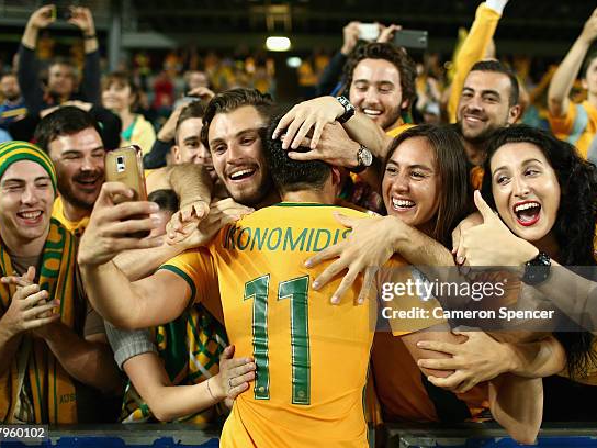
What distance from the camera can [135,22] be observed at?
54.0 ft

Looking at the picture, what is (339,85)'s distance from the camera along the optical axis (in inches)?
179

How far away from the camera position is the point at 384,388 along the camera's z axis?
8.07 ft

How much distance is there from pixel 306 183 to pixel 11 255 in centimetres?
132

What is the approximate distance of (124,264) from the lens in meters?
2.44

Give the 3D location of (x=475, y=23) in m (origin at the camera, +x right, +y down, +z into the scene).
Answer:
(1.16, -1.31, 4.36)

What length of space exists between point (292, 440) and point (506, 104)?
2.64 metres

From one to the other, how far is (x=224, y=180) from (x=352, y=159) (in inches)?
18.6

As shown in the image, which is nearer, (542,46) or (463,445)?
(463,445)

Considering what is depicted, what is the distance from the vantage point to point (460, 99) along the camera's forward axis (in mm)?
3943

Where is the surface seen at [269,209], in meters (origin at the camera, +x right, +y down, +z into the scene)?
(-0.09, -0.05, 2.05)

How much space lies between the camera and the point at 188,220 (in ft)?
6.70

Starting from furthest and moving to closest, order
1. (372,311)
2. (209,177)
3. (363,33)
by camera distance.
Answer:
(363,33), (209,177), (372,311)

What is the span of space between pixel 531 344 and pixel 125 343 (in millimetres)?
1405

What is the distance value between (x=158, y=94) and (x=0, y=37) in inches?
240

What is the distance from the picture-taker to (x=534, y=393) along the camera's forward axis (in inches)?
83.7

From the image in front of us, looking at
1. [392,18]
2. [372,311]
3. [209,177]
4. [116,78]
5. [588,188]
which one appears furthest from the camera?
[392,18]

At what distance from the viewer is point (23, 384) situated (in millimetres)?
2565

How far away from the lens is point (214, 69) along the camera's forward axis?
549 inches

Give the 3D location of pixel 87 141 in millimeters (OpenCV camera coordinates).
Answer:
(-1053, -413, 3356)

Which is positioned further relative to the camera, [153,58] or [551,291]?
[153,58]

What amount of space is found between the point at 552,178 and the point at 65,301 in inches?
76.1

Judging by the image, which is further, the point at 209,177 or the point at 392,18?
the point at 392,18
